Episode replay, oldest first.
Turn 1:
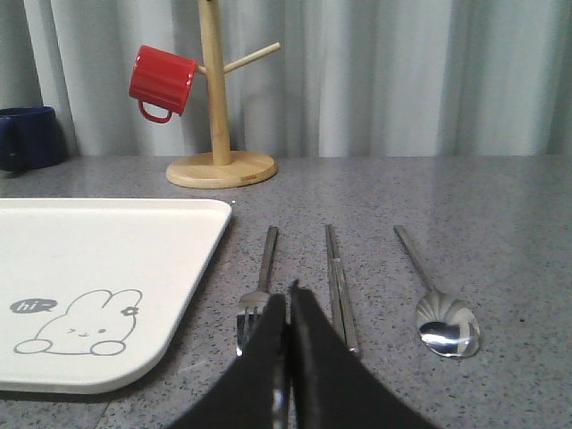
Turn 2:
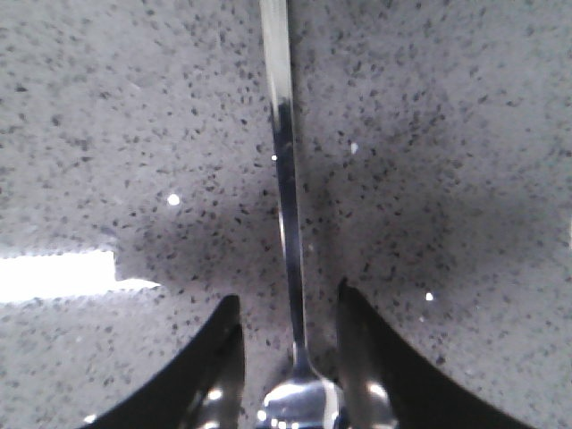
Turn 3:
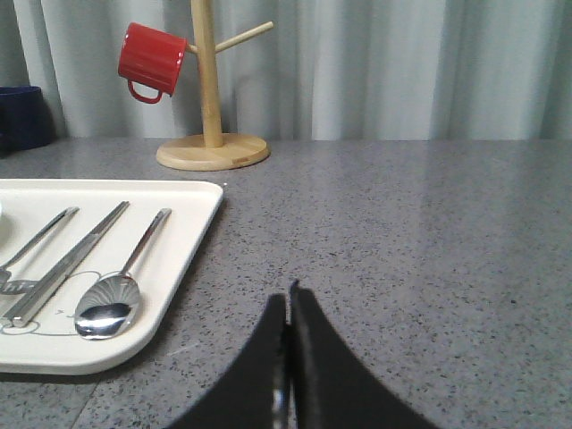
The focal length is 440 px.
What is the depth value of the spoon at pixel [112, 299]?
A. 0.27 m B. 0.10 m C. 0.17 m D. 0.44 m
A. 0.27 m

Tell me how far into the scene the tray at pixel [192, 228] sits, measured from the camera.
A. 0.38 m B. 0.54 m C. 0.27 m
A. 0.38 m

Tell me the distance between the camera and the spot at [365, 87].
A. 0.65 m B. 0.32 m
A. 0.65 m

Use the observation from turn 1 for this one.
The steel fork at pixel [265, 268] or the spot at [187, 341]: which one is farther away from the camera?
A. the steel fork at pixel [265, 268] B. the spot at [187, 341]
A. the steel fork at pixel [265, 268]

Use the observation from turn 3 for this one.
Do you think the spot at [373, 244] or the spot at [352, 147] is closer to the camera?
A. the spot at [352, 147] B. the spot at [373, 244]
B. the spot at [373, 244]

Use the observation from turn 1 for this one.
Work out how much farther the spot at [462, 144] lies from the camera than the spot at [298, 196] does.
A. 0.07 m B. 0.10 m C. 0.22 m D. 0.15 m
D. 0.15 m

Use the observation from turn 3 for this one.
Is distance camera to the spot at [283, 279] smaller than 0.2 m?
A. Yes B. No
B. No

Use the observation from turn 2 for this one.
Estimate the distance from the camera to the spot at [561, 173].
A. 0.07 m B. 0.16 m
B. 0.16 m

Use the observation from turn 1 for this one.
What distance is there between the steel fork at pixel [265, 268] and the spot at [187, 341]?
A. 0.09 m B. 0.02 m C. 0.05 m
A. 0.09 m

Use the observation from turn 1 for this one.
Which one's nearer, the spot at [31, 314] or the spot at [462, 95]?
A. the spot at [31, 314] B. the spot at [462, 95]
A. the spot at [31, 314]

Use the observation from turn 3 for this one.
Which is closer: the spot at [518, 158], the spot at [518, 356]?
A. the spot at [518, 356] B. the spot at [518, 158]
A. the spot at [518, 356]

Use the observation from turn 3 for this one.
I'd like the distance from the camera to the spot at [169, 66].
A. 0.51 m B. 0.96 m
A. 0.51 m

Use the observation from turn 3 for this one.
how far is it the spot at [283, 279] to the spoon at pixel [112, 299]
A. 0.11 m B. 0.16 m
A. 0.11 m

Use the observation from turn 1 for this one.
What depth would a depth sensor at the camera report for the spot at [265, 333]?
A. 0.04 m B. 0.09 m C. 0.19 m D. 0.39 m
B. 0.09 m

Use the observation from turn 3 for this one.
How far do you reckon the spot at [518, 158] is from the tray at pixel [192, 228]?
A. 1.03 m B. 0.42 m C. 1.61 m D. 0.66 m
B. 0.42 m

